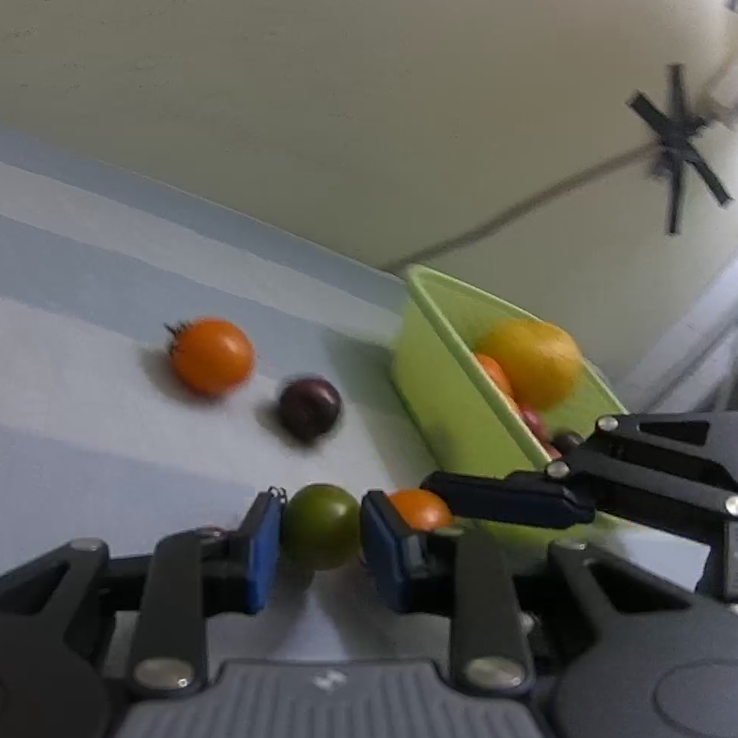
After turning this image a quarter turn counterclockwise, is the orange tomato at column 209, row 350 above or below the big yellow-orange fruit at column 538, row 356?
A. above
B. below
B
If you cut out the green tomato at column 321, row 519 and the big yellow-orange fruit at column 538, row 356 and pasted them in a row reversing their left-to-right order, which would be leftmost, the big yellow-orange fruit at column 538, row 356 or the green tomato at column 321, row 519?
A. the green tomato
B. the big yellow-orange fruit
B
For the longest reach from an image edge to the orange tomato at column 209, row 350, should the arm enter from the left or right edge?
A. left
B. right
B
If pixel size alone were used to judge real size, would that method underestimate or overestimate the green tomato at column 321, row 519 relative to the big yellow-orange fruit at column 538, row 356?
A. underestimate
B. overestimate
B
